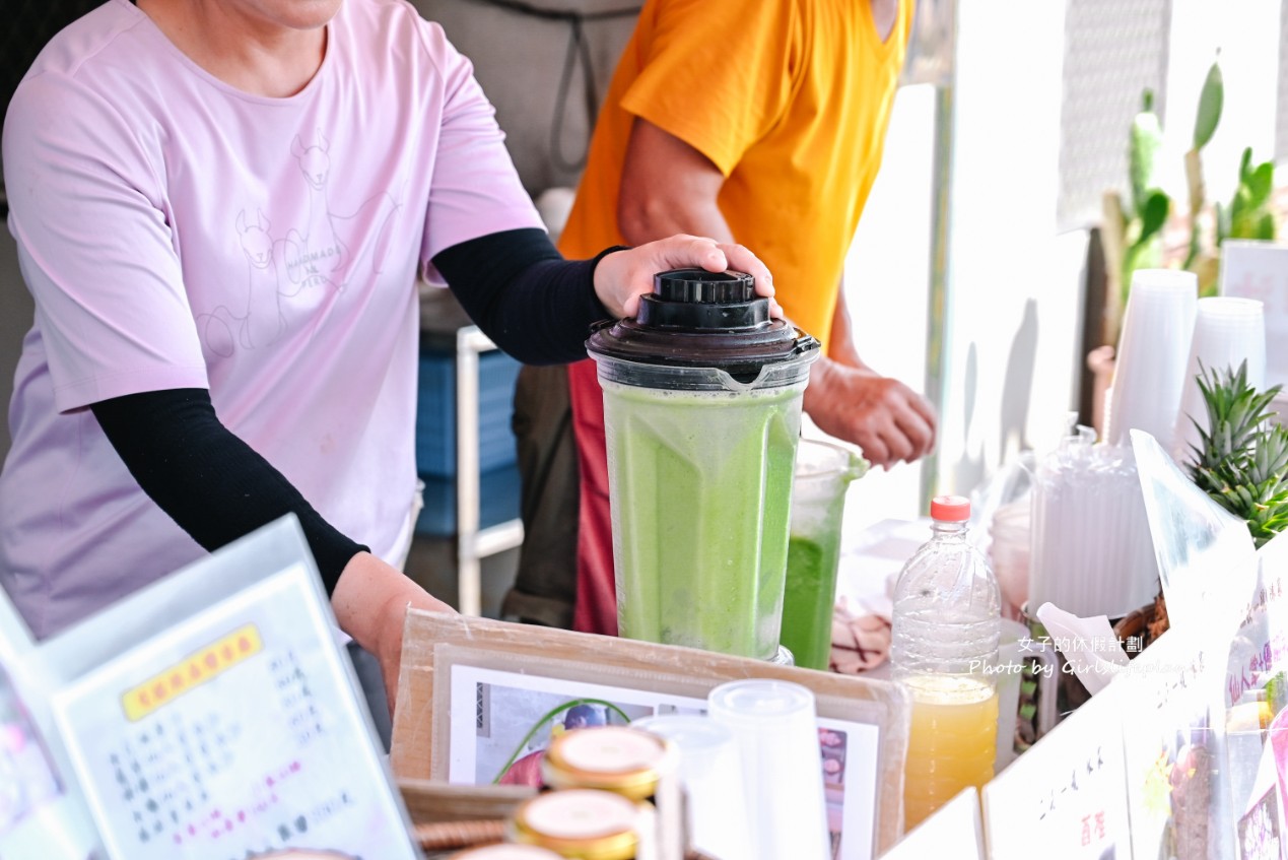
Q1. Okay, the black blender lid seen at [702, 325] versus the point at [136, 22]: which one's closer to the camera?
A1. The black blender lid seen at [702, 325]

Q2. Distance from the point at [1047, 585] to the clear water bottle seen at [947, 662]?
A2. 0.25 m

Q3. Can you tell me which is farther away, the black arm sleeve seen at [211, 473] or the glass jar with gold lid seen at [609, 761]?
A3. The black arm sleeve

